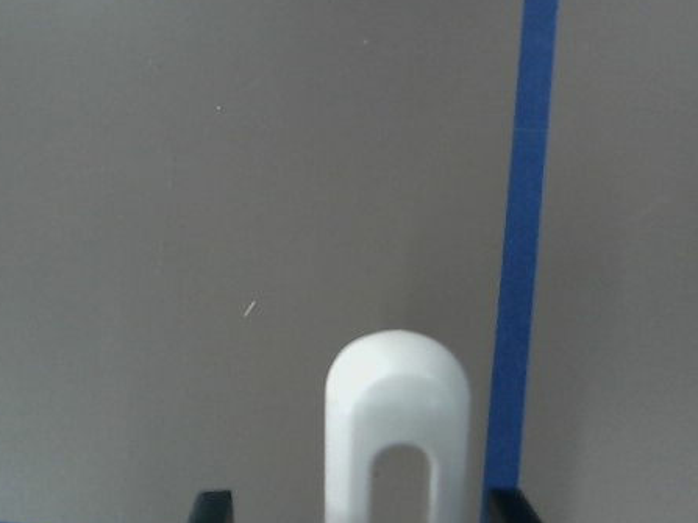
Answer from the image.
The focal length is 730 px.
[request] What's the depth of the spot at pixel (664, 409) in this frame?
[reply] Around 212 mm
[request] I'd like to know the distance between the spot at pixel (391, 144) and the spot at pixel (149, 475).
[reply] Around 119 mm
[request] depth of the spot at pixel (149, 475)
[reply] Around 207 mm
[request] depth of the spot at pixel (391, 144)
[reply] Around 213 mm
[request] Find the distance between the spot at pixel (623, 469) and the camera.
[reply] Around 211 mm
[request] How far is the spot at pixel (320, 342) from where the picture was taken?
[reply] Around 210 mm
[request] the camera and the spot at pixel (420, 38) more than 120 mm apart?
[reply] Yep
